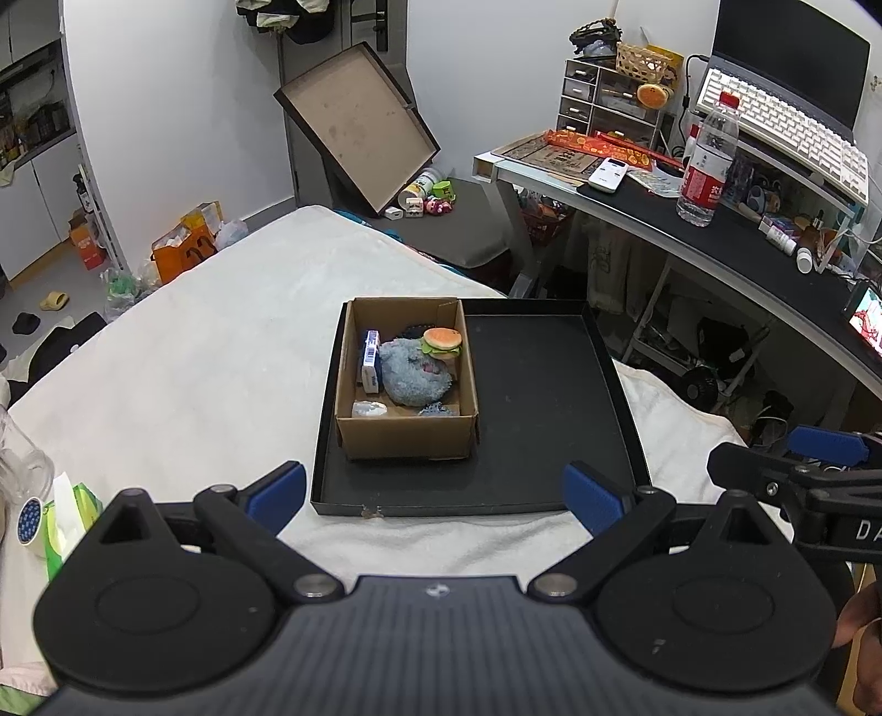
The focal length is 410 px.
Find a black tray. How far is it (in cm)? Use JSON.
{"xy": [552, 406], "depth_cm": 55.7}
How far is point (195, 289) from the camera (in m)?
0.733
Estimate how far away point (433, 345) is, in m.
0.501
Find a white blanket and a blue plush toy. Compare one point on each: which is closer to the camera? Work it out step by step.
White blanket: at (203, 389), depth ≈ 56.4 cm
Blue plush toy: at (414, 379), depth ≈ 50.6 cm
Comparison: 50.6 < 56.4
Answer: blue plush toy
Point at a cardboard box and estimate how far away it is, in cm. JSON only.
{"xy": [399, 433], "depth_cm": 44.3}
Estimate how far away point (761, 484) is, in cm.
11.7
